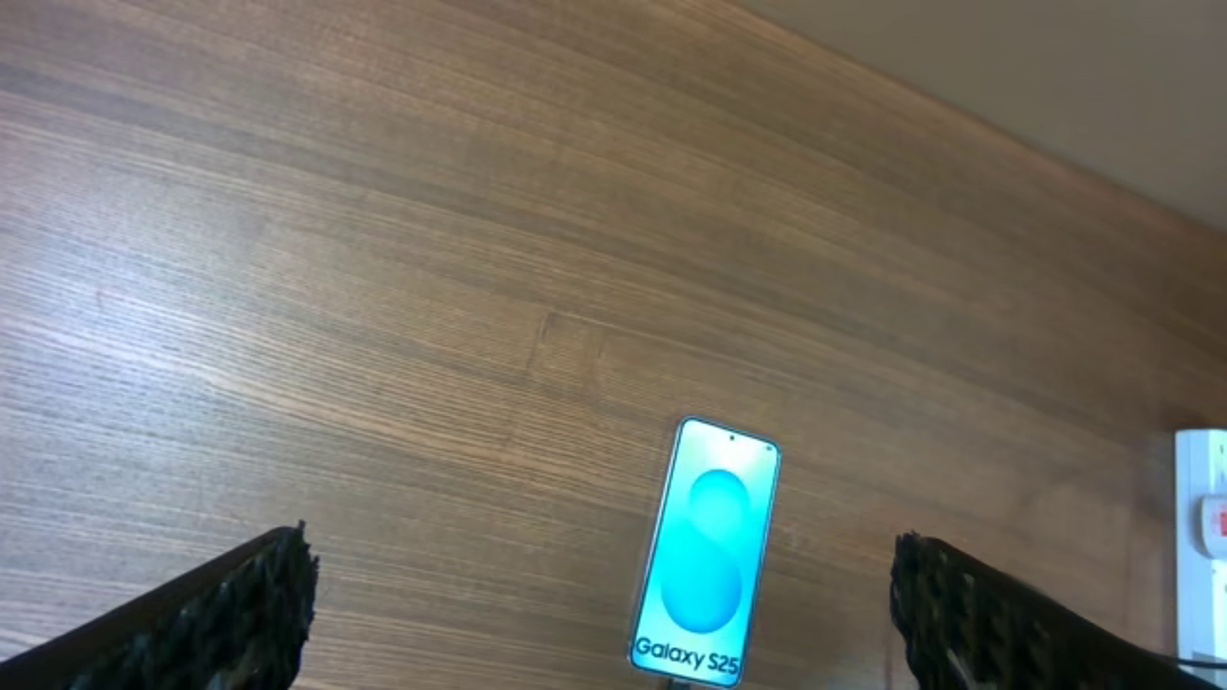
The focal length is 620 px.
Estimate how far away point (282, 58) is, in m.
0.371
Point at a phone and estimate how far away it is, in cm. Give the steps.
Pixel: (714, 518)
Opposite edges: (652, 541), (761, 563)
Span in the image = √((761 - 652)² + (563 - 541)²) = 111 px
Real span ≈ 7.0 cm
Distance from the camera = focal length × real span / span in the image = 620 × 7.0 / 111 = 39.1 cm
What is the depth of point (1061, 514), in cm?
46.4
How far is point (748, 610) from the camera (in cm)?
37.0
